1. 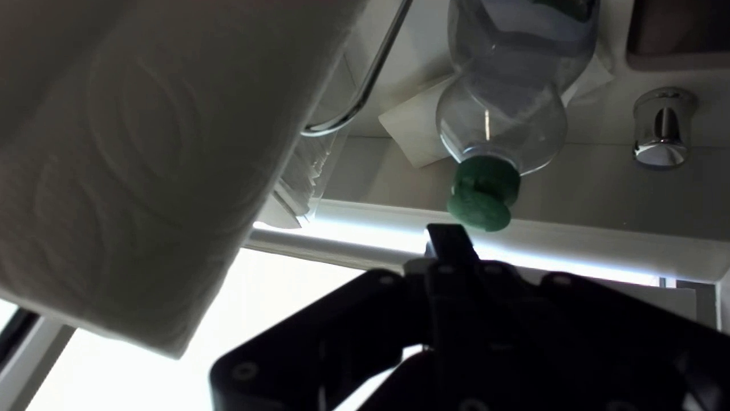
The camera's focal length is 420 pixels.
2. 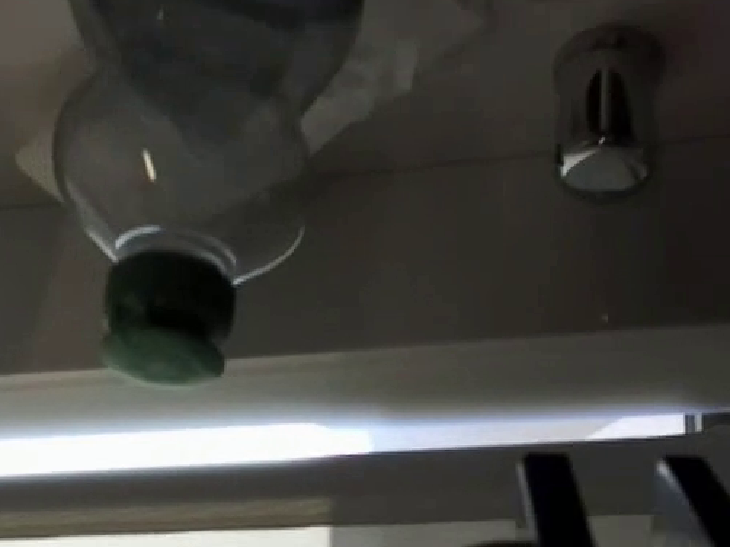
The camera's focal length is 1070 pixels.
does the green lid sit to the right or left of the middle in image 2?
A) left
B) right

A)

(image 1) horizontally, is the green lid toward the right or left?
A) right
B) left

A)

